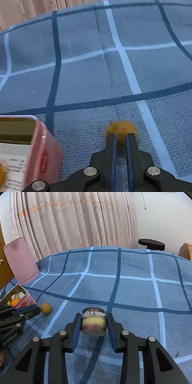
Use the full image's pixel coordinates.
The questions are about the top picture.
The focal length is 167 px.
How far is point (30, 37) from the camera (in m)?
0.27
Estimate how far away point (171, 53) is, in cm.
25.2
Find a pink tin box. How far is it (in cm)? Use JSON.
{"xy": [44, 147], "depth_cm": 11.1}
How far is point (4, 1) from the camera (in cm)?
75.6
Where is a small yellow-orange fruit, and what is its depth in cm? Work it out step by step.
Pixel: (121, 129)
Opposite edges: (121, 120), (121, 149)
Size in pixels = 149 - 120 = 29 px
Actual size ~ 2.5 cm
Distance = focal length * actual size / size in pixels = 167 * 2.5 / 29 = 14.4 cm
